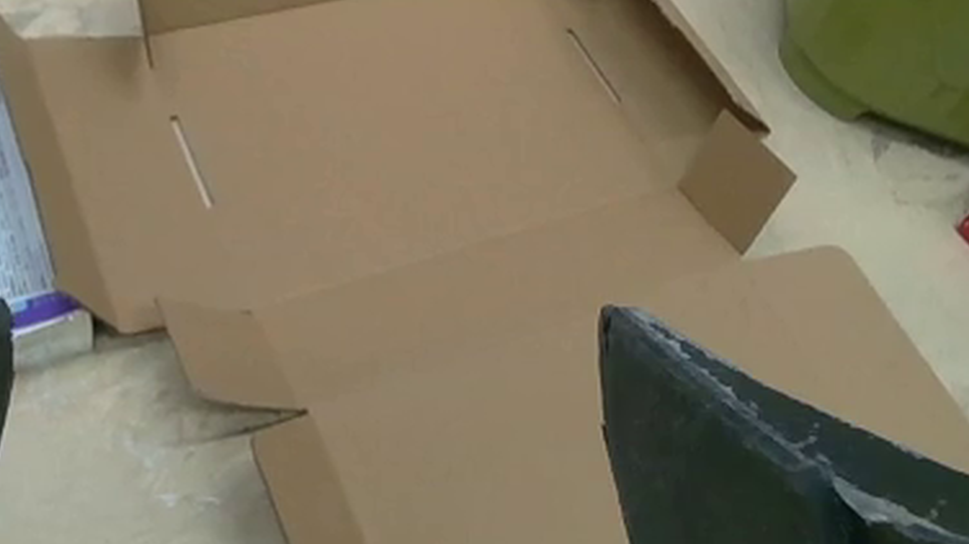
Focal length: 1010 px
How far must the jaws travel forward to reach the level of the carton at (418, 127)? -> 306 mm ahead.
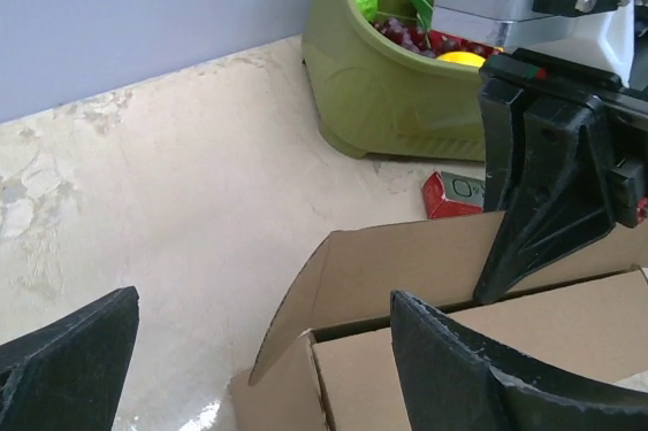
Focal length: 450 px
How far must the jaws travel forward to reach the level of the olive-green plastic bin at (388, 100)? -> 332 mm ahead.
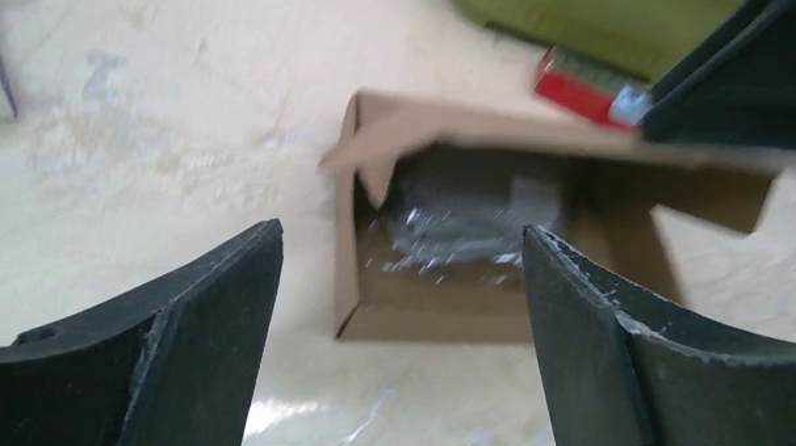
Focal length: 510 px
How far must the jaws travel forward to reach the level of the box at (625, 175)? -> 203 mm ahead.
